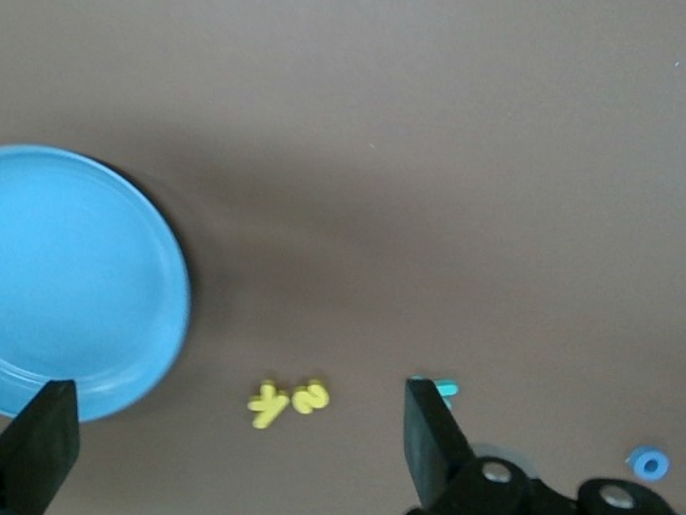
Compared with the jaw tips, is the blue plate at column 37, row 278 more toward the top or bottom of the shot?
The blue plate at column 37, row 278 is nearer the top of the shot than the jaw tips.
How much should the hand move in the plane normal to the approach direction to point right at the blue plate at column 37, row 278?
Move 15.9cm left and 2.5cm down.
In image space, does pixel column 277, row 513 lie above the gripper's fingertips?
No.
